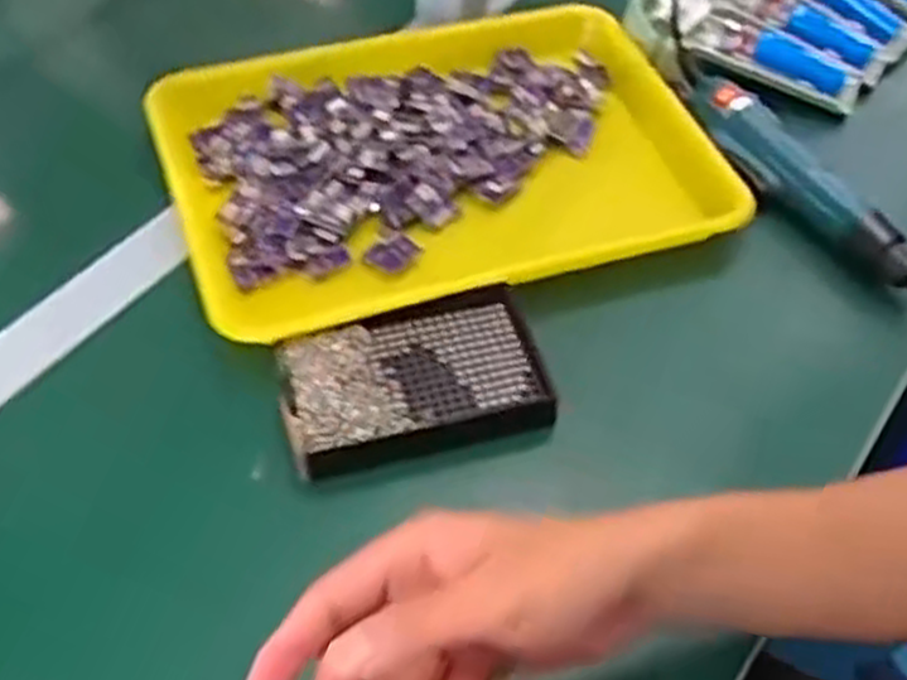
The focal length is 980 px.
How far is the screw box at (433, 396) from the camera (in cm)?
53.6
